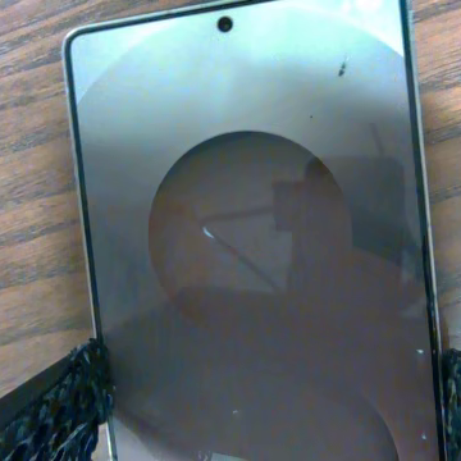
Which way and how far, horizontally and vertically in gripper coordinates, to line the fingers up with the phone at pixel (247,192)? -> 0.2 inches to the left, then 1.5 inches up.
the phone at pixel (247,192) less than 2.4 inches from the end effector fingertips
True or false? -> True.
